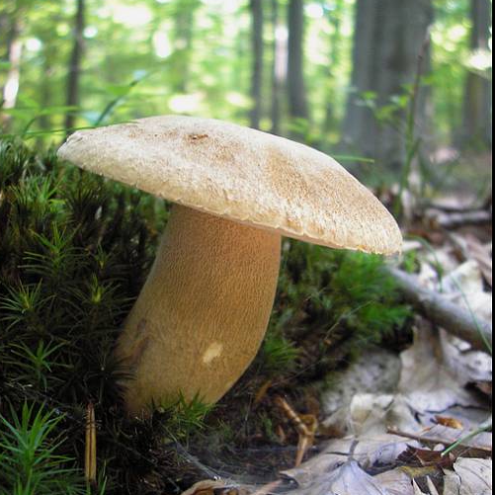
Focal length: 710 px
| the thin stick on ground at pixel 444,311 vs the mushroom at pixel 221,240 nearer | mushroom |
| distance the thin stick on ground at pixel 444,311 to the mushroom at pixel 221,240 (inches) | 5.1 |
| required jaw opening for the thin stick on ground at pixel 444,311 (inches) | 0.5 |
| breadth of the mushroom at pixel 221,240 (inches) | 4.7 |
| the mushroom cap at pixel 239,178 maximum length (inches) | 4.2 |
